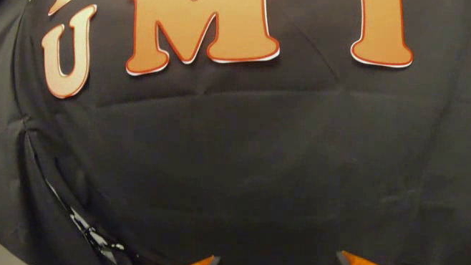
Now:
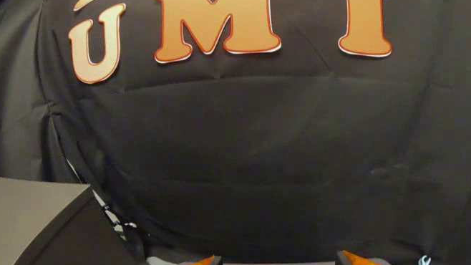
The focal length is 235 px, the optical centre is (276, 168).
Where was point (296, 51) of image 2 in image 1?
[299, 60]
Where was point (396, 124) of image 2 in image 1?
[413, 147]
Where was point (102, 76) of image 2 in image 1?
[72, 90]
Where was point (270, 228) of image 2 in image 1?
[267, 257]
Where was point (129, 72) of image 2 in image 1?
[100, 86]
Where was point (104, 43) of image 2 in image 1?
[74, 51]
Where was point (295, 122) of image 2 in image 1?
[296, 146]
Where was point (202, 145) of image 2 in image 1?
[187, 172]
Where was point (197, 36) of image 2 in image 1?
[174, 41]
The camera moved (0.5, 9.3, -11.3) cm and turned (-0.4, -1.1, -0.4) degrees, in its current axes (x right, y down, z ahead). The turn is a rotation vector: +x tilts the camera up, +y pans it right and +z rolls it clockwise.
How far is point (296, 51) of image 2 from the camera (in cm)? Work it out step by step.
Match in image 1: (299, 60)
Lens distortion: too large to triangulate
Depth ≈ 57.0 cm
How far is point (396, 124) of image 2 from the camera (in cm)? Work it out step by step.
Match in image 1: (413, 147)
Lens distortion: too large to triangulate
Depth ≈ 67.0 cm
